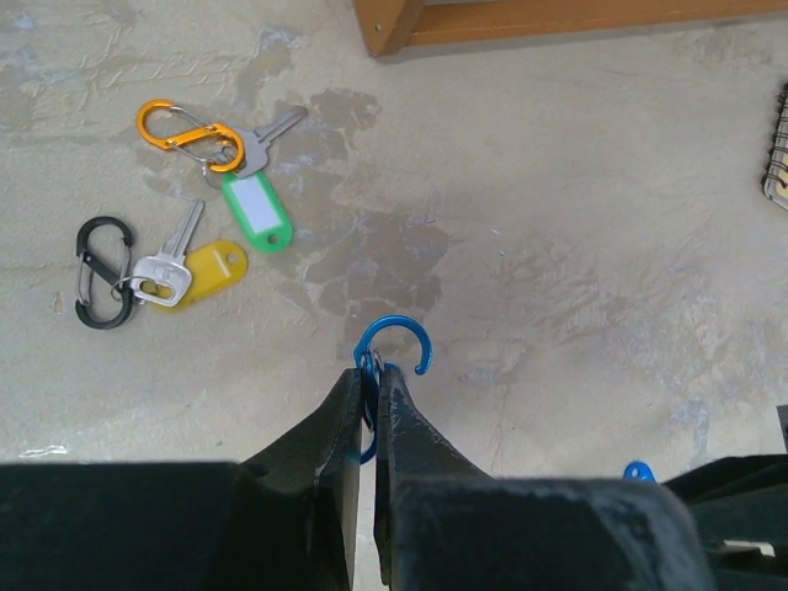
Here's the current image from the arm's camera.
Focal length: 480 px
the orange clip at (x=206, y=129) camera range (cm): 23
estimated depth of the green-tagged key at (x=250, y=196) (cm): 23
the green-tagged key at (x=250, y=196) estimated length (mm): 41
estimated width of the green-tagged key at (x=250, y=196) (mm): 22
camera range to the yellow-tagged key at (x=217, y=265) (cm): 23
